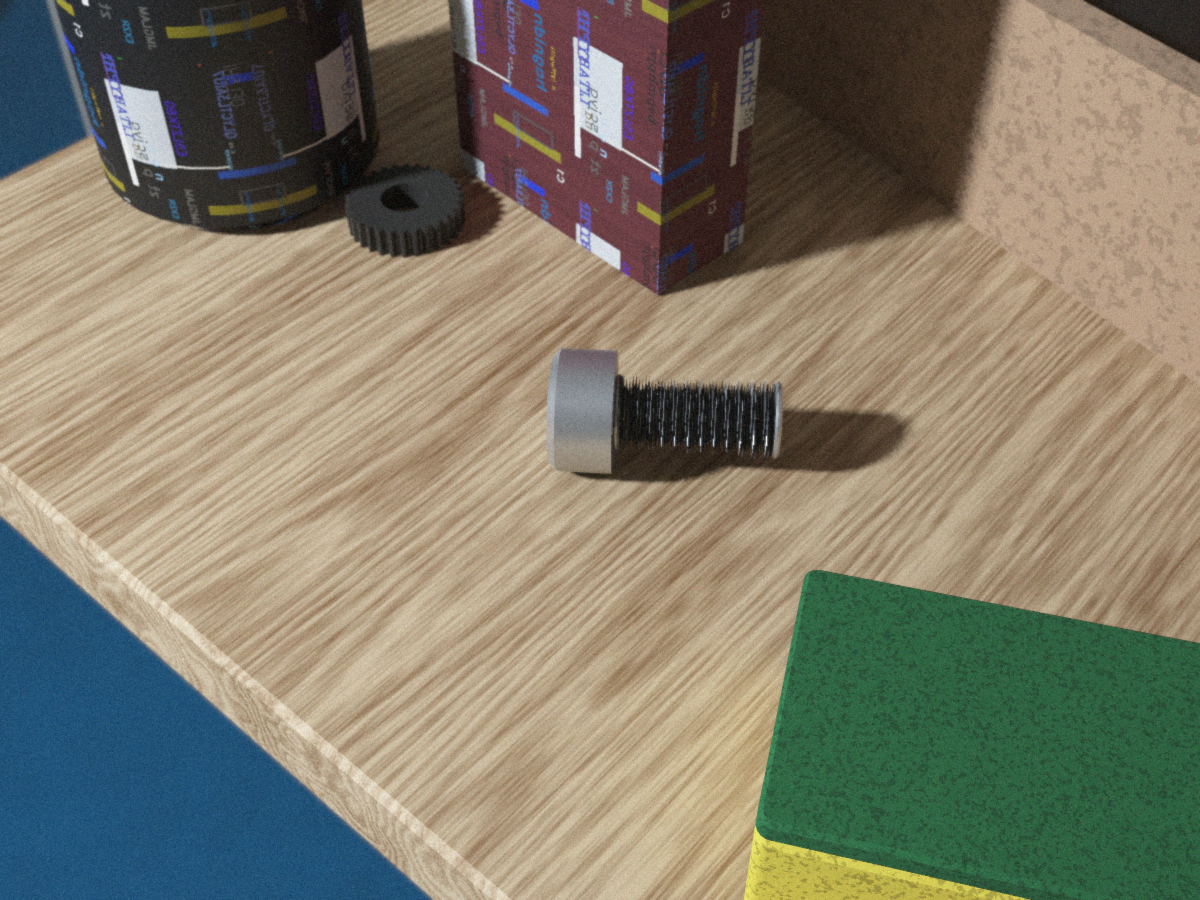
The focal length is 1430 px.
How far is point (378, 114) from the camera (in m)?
0.481
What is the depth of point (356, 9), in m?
0.418
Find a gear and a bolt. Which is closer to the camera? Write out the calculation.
Gear: pixel (405, 227), depth ≈ 42.2 cm
Bolt: pixel (620, 411), depth ≈ 35.1 cm
Depths: 35.1 < 42.2
Closer to the camera: bolt
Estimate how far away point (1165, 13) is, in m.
0.399
